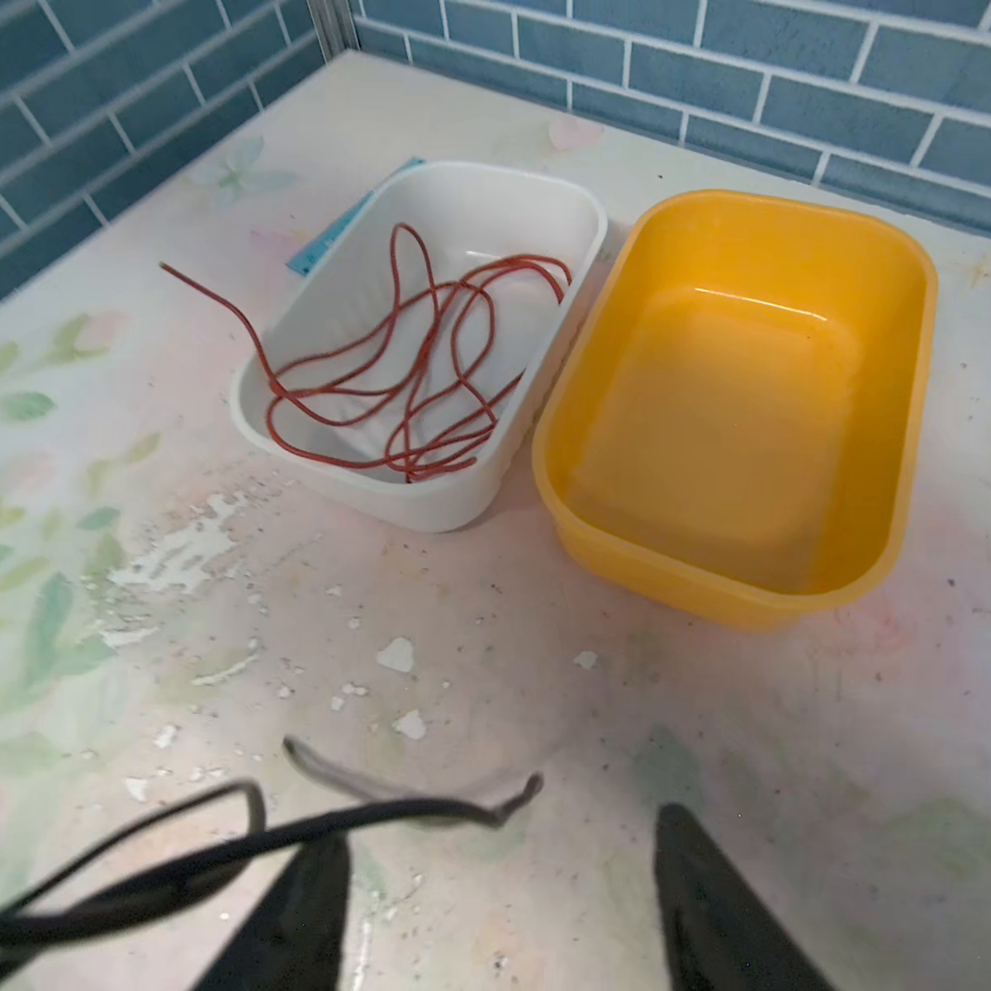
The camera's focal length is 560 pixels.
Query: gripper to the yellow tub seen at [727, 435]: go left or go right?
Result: right
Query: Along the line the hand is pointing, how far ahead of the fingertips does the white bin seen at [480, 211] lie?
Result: 40.0 cm
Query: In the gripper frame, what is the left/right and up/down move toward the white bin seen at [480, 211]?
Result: left: 0.7 cm, up: 9.2 cm
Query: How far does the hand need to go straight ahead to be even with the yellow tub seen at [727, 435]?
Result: 26.0 cm
